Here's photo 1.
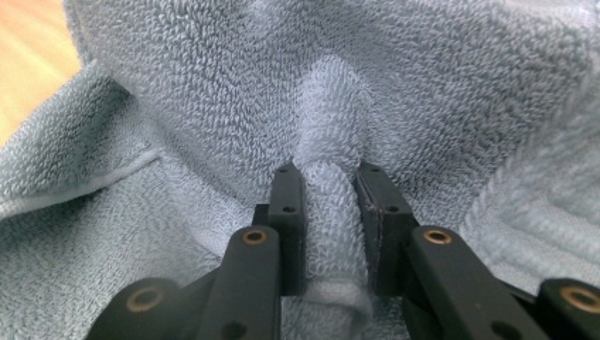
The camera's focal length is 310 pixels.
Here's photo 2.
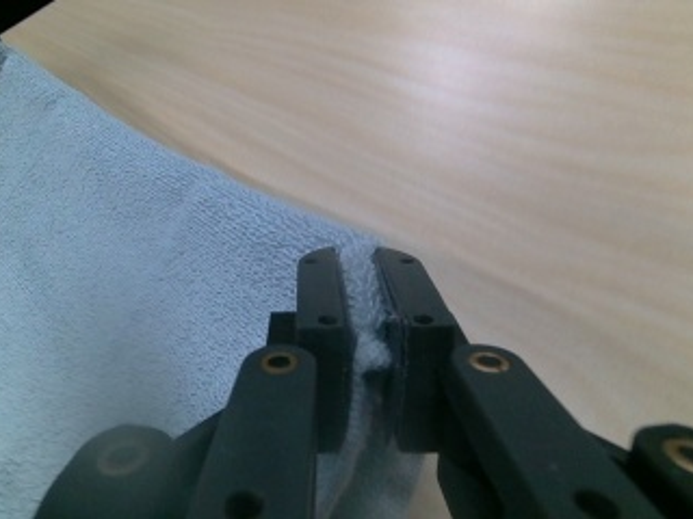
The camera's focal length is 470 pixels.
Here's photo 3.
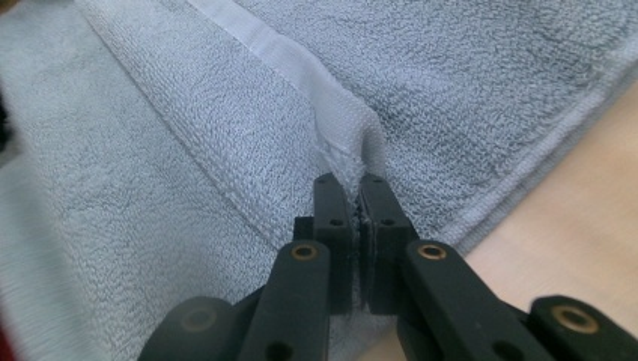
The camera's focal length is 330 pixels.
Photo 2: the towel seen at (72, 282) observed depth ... 206 millimeters
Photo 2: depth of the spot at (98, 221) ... 213 millimeters
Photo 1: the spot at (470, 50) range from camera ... 90 millimeters
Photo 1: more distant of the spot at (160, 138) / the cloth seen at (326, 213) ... the spot at (160, 138)
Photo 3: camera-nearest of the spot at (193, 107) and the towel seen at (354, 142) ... the towel seen at (354, 142)
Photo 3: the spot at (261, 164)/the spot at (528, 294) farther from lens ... the spot at (261, 164)
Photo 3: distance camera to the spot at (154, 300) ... 126 millimeters
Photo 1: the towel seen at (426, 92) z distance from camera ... 96 millimeters
